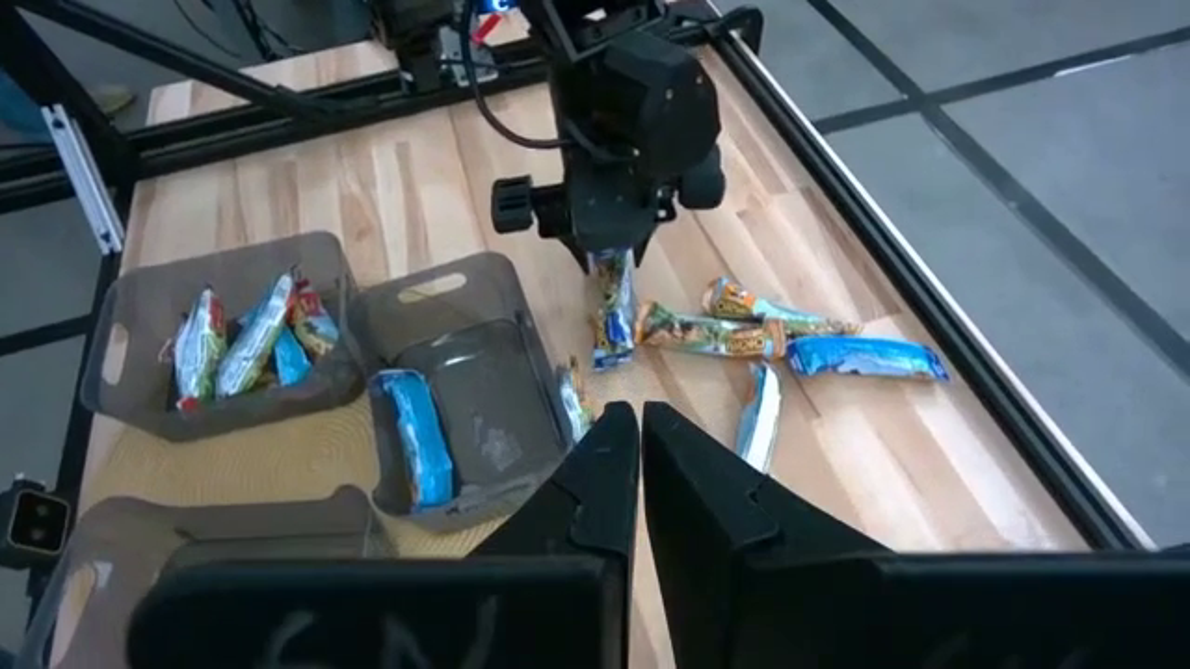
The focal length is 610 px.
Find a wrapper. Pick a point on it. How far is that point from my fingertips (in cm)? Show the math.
Where the fingertips would meet: at (650, 433), depth ≈ 10.9 cm
Wrapper: at (703, 335), depth ≈ 51.6 cm
Forward = object depth − fingertip depth = 51.6 − 10.9 = 40.7 cm
Right of the fingertips ≈ 8.5 cm
Down from the fingertips ≈ -1.4 cm
Straight-line distance = √(forward² + right² + down²) = √(40.7² + 8.5² + (-1.4)²) = 41.6 cm
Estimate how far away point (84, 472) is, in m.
0.498
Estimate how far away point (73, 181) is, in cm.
62.2
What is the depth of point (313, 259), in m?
0.533
